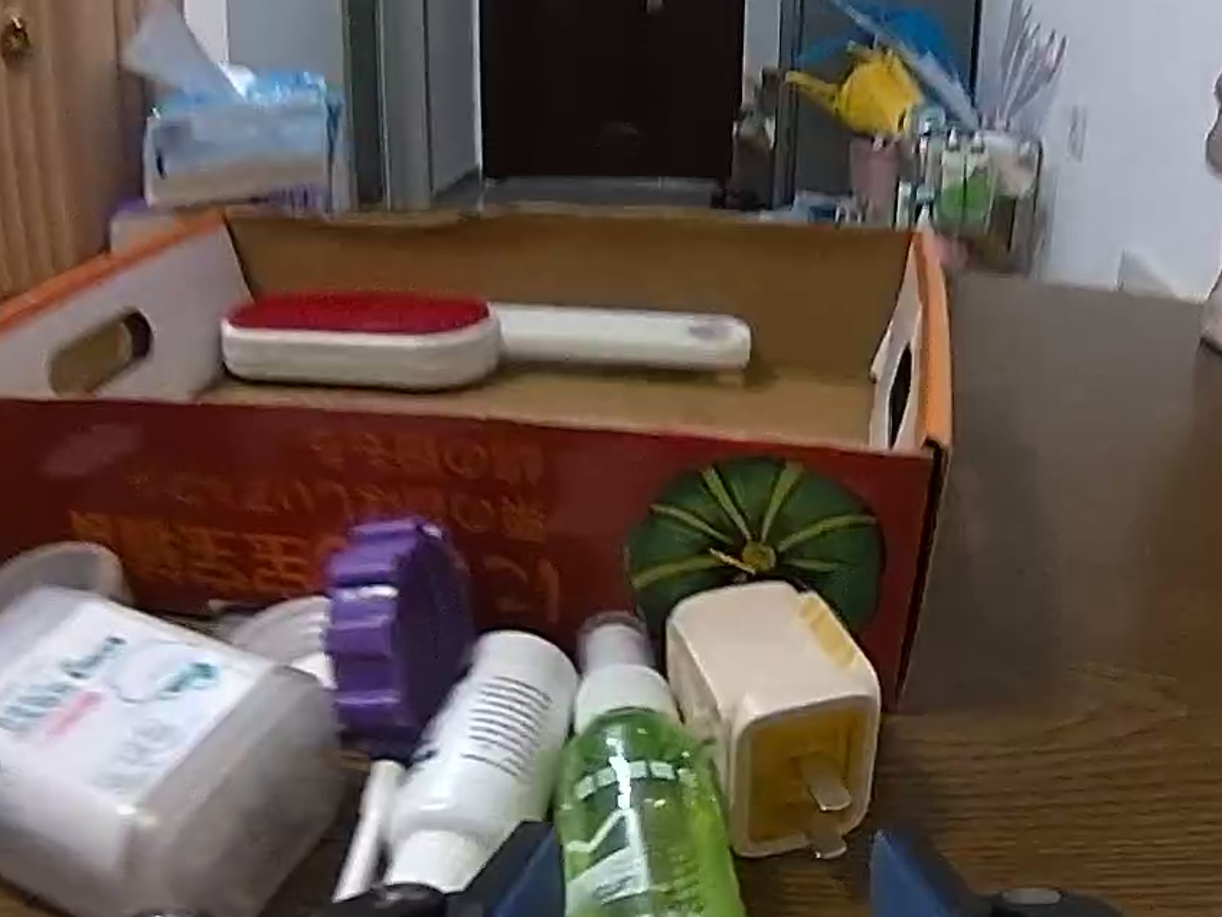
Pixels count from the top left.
[request] From the viewpoint of someone facing the lens, which side is the cream plug adapter on when compared to the white bottle at (486, 750), left or right?
[reply] left
[request] If I drag the cream plug adapter straight toward the white bottle at (486, 750), which way does it move in the image, right or left?
[reply] left
[request] Turning the photo upside down by flipping it top to bottom, on which side would the purple cap at (385, 627) appear, left or right?
[reply] left
